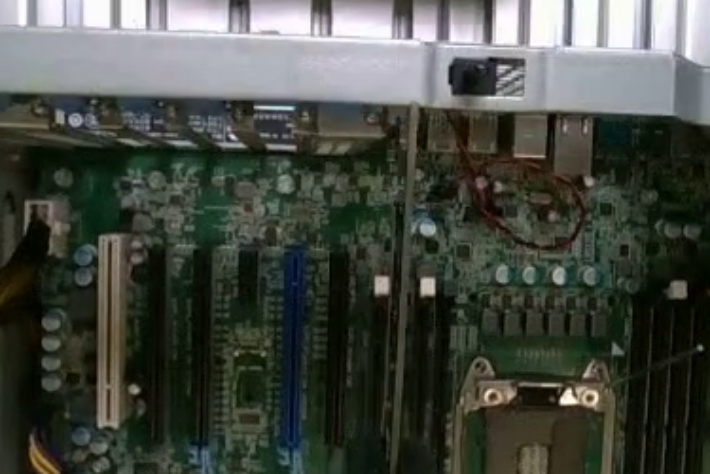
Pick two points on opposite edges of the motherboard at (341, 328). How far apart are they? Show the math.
Real size ≈ 27.6 cm
Endpoints: (41, 348), (631, 310)
Size in pixels = √((631 - 41)² + (348 - 310)²) = 591 px
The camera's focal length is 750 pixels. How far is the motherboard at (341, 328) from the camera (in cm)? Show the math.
Depth = focal length · real size / size in pixels = 750 · 27.6 / 591 = 35.0 cm
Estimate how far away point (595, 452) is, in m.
0.360
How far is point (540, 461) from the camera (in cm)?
35.8
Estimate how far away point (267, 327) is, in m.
0.349
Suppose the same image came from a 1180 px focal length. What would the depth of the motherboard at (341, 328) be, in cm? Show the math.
Depth = focal length · real size / size in pixels = 1180 · 27.6 / 591 = 55.1 cm
